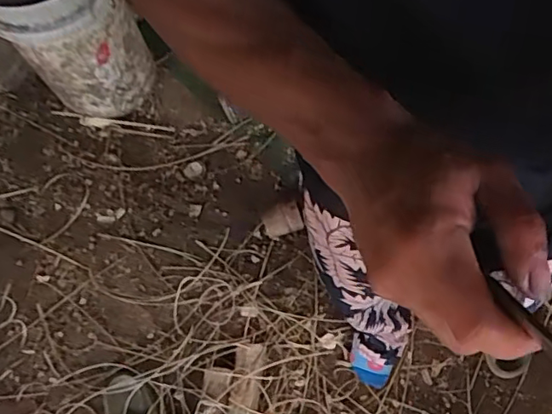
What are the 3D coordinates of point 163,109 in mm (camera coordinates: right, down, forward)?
(-282, -246, 1643)

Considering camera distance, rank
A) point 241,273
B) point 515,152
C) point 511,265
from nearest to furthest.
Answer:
point 511,265, point 515,152, point 241,273

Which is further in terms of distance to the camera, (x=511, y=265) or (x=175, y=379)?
(x=175, y=379)

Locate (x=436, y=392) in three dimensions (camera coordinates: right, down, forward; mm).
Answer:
(366, 421, 1192)

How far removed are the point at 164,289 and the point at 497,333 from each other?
50.00 inches

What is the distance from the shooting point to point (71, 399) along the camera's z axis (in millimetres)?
1326

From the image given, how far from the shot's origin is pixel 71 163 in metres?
1.58

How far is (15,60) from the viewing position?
69.20 inches

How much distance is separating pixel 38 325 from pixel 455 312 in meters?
1.36

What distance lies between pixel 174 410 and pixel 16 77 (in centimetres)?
102.5

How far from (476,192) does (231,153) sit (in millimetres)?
1324

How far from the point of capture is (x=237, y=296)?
1357 mm

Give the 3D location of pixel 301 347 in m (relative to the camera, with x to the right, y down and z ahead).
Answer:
(0.062, 0.328, 1.283)

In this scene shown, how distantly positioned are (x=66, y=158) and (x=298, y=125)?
138.8 cm

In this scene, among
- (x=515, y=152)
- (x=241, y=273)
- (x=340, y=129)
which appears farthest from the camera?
(x=241, y=273)

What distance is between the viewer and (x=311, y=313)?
131.5 centimetres

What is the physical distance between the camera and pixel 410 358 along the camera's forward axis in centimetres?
123.0

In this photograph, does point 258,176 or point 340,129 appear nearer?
point 340,129

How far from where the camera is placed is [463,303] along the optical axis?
213mm

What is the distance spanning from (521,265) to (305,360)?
1103 mm

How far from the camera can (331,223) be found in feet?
2.12

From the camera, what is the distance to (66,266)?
57.85 inches

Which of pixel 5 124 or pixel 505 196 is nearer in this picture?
pixel 505 196
